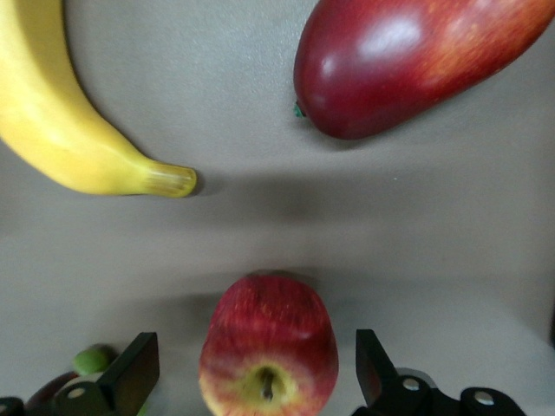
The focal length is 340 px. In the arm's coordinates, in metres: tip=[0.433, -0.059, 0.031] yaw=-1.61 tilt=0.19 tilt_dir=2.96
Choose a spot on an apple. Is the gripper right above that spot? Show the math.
Apple: pixel (270, 355)
Going straight down, the gripper lands at: (259, 338)
Offset right in the image ~ 0.006 m
Offset up in the image ~ 0.003 m
Image right, in the arm's axes = (cos(yaw), sin(yaw)) = (cos(-1.61), sin(-1.61)) = (-0.039, -0.999)
Image up, in the arm's axes = (-sin(yaw), cos(yaw)) = (0.999, -0.039)
Move = offset right * image right + offset up * image up = 0.006 * (-0.039, -0.999) + 0.003 * (0.999, -0.039) = (0.003, -0.006) m
New position = tip + move = (0.433, -0.059) + (0.003, -0.006) = (0.436, -0.065) m
Length of the move = sqrt(0.003**2 + (-0.006)**2) = 0.007 m
Lined up (within 0.02 m)? 0.007 < 0.02, so yes
